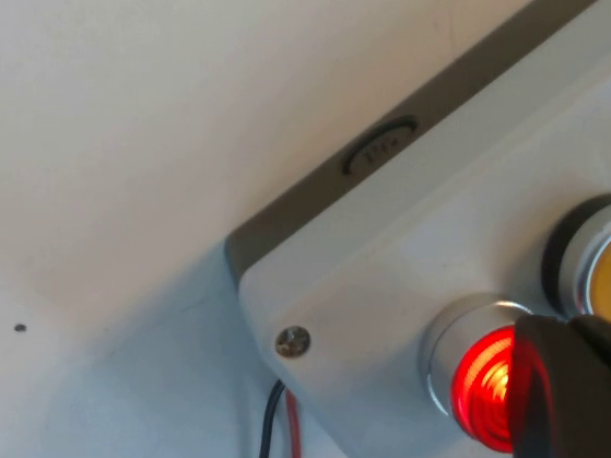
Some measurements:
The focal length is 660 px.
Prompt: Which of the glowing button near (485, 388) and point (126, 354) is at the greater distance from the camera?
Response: The more distant is point (126, 354).

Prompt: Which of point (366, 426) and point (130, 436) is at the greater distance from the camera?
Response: The more distant is point (130, 436).

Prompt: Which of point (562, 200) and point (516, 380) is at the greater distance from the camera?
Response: The more distant is point (562, 200).

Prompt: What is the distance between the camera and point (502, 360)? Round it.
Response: Depth: 12 centimeters.

